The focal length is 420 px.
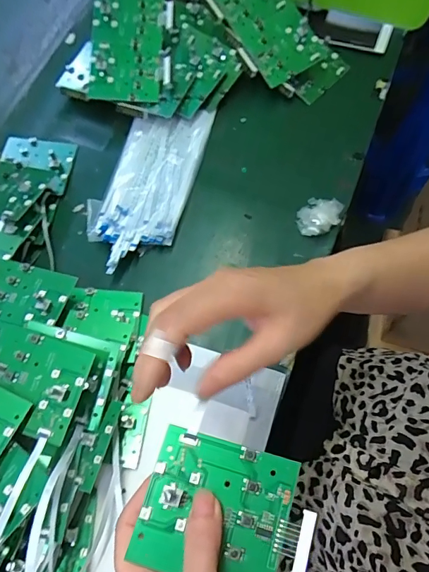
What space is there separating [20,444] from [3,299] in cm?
14.1

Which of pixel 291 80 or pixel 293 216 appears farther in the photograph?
pixel 291 80

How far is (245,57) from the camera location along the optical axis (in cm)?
54.5

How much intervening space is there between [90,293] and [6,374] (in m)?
0.119

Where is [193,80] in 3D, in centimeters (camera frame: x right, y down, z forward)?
(-2.4, -23.7, 54.0)

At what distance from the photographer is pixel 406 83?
106.5cm

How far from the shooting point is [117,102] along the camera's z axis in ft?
1.718

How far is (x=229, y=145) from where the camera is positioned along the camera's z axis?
20.44 inches

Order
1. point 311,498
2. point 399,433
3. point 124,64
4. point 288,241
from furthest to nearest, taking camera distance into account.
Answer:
point 124,64 → point 288,241 → point 311,498 → point 399,433

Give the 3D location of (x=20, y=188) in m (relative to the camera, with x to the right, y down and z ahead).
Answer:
(-0.200, -0.094, 0.454)

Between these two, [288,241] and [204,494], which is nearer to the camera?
[204,494]

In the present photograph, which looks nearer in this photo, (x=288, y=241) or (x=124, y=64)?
(x=288, y=241)

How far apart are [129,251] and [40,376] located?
6.34 inches

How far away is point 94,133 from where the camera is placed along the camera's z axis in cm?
56.4

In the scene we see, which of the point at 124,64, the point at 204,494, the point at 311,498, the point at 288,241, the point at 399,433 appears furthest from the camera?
the point at 124,64

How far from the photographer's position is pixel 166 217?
0.454 meters

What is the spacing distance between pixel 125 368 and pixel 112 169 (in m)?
0.237

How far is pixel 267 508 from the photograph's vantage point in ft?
0.701

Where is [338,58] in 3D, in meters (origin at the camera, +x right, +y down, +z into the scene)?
(0.155, -0.274, 0.562)

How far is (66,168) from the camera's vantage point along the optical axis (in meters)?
0.507

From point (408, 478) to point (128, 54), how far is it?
55.2 centimetres

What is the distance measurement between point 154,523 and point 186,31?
0.580m

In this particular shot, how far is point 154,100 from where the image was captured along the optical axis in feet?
1.718
